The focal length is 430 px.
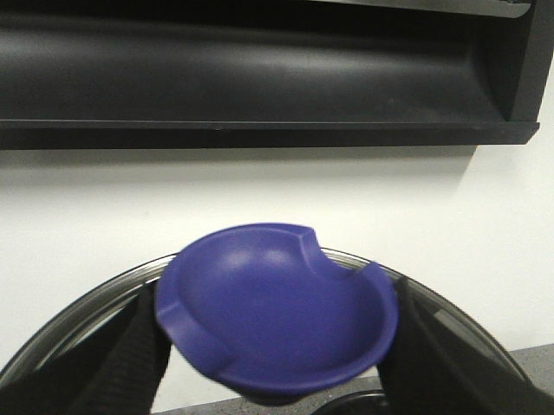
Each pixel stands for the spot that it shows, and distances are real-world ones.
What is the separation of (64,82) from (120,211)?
130 mm

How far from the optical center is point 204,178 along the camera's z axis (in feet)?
1.380

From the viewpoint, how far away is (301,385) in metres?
0.084

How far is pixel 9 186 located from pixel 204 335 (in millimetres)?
357

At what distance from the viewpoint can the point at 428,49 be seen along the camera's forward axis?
0.425 m

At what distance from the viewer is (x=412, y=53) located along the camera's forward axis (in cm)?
41.9

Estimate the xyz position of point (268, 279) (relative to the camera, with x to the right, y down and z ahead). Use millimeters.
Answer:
(-2, 20, 118)

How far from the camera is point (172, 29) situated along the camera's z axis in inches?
13.82

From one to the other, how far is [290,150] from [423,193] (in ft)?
0.560

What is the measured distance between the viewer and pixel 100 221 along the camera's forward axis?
0.403 m

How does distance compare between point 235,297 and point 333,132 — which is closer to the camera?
point 235,297

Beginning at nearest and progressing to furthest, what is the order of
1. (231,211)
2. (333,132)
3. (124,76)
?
(124,76) < (333,132) < (231,211)

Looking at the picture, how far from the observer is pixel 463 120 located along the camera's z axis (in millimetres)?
414

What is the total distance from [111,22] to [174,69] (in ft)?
0.196

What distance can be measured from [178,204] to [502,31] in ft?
1.169

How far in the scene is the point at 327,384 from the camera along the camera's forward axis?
8.4 centimetres

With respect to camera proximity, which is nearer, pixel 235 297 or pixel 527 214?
pixel 235 297

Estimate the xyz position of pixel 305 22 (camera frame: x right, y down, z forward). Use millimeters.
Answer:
(26, -168, 382)

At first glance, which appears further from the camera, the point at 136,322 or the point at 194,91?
the point at 194,91

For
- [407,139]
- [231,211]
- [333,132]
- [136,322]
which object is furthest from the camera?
[231,211]

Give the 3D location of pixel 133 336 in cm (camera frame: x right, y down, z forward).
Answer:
(-2.9, 2.6, 8.7)

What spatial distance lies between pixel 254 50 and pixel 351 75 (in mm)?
94

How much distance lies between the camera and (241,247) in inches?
4.88
